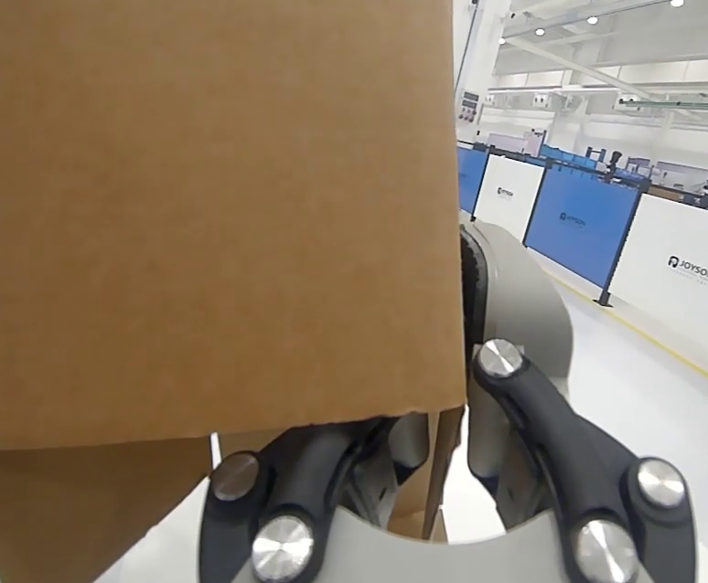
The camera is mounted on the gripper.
* **closer to viewer the spot at (34, 181) vs the spot at (176, 576):** the spot at (34, 181)
* **the spot at (390, 98) distance to camera:** 7.5 centimeters
* **distance camera to the spot at (635, 201):** 341.8 centimeters
* **distance from camera to the spot at (563, 118):** 579.6 centimeters
